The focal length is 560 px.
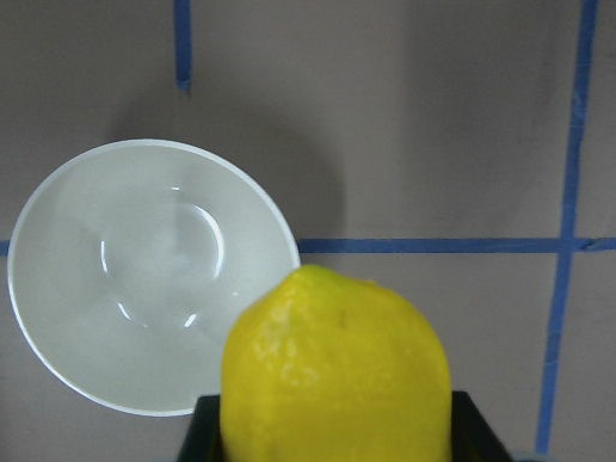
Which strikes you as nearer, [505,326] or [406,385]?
[406,385]

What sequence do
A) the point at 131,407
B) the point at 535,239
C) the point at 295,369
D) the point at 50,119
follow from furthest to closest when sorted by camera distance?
1. the point at 535,239
2. the point at 50,119
3. the point at 131,407
4. the point at 295,369

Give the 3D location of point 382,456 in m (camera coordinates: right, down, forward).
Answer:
(0.018, 0.055, 0.137)

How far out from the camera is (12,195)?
13.52 inches

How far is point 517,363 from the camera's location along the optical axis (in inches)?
15.40

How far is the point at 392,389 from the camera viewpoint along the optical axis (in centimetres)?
14.1

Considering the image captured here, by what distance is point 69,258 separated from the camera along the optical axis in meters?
0.322

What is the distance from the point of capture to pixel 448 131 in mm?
348

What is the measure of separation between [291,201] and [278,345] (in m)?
0.218

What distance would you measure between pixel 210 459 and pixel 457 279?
275 millimetres

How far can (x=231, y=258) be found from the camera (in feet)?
1.161

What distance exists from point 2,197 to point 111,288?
0.089m

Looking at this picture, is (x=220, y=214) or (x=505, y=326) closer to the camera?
(x=220, y=214)

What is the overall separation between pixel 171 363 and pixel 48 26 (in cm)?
21.3

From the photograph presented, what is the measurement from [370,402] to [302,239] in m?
0.228

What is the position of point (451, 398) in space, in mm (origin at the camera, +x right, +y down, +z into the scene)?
(38, 44, 150)

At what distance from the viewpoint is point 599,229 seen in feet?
1.216

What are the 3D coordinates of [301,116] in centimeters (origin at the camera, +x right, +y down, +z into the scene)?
(-0.4, -7.1, 34.1)

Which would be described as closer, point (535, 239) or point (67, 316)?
point (67, 316)

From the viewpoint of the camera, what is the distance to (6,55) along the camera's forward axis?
32.1 centimetres

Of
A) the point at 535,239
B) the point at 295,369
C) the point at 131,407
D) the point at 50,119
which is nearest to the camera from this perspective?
the point at 295,369

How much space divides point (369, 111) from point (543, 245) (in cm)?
14.6

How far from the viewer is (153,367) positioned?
0.333 m
